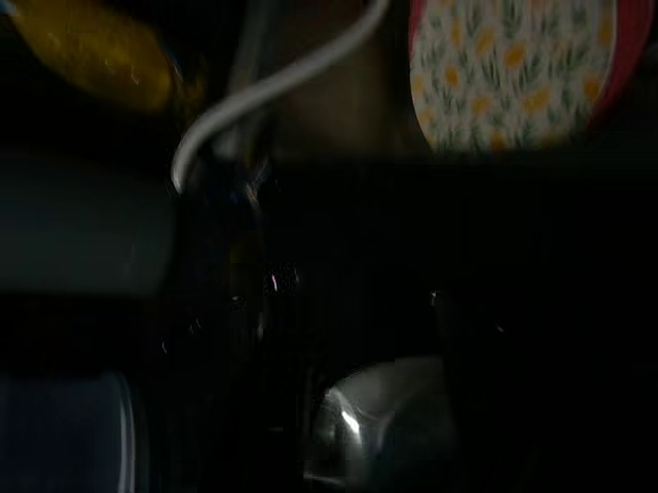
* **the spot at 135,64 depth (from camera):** 0.36 m
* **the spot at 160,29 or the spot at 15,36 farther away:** The spot at 160,29
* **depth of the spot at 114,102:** 0.36 m
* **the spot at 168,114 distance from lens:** 0.38 m
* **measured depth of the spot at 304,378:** 0.09 m
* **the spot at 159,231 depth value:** 0.32 m
